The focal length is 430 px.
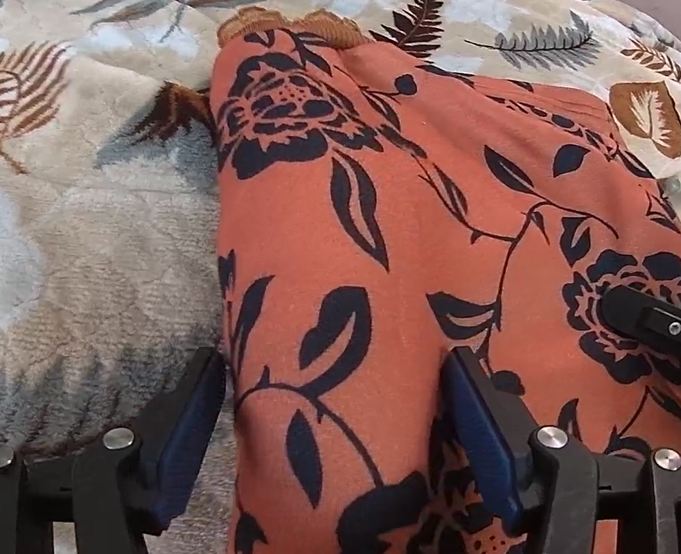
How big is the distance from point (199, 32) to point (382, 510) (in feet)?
1.002

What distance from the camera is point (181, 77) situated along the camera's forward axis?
0.232 meters

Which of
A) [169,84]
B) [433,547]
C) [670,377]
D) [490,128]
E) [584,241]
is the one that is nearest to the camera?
[433,547]

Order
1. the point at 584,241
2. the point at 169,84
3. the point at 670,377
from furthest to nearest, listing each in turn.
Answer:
the point at 169,84 > the point at 584,241 > the point at 670,377

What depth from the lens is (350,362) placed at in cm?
10.0

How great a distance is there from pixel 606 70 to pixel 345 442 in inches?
18.96

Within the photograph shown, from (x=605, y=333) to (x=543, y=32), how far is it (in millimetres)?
374

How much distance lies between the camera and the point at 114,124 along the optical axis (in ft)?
0.663

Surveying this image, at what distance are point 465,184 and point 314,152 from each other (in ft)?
0.224

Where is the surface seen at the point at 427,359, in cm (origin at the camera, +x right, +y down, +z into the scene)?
(2.3, 2.2, 11.1)

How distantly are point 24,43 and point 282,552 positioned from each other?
1.241ft

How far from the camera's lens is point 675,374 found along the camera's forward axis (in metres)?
0.128

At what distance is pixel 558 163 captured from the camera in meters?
0.178

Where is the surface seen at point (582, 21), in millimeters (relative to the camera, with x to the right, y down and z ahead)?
(317, -320, 409)

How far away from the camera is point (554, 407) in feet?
0.411

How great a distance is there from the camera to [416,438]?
0.096 meters

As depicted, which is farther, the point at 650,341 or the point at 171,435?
the point at 650,341

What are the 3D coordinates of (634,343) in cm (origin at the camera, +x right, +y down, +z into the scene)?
(11.7, 2.9, 13.8)

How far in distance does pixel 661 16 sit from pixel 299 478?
79.7 centimetres

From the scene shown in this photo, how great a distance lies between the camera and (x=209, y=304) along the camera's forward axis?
6.56 inches

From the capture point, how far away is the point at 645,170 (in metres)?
0.185

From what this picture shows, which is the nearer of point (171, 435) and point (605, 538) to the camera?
point (171, 435)

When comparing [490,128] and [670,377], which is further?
[490,128]
